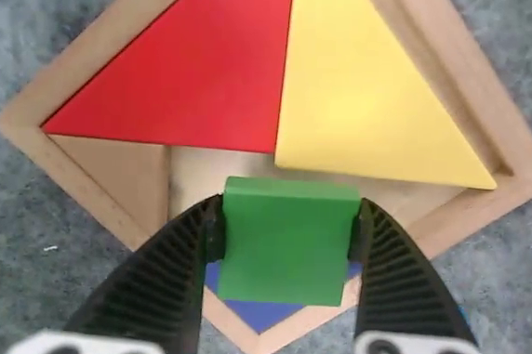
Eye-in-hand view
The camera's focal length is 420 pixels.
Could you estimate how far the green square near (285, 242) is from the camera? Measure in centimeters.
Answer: Maybe 11.4 centimeters.
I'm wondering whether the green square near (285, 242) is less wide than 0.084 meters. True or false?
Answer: True.
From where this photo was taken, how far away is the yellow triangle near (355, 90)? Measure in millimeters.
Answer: It's 120 millimeters away.
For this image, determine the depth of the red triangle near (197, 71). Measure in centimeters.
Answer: I'd say 11.7 centimeters.
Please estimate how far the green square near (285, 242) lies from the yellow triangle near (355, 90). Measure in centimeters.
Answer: Close to 4.7 centimeters.
